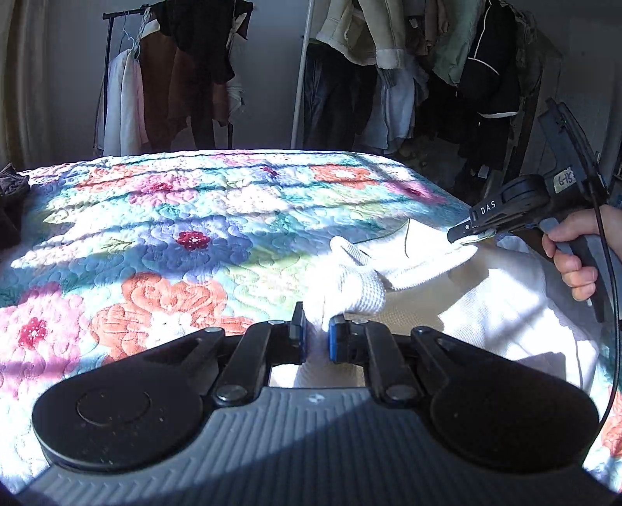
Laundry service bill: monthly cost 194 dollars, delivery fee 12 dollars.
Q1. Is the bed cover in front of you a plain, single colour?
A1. No, it's multicoloured.

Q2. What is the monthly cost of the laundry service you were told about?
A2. 194 dollars

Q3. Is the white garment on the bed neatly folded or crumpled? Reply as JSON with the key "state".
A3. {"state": "crumpled"}

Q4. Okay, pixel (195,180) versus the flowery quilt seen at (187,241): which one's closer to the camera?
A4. The flowery quilt seen at (187,241)

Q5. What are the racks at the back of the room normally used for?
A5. Hanging clothes

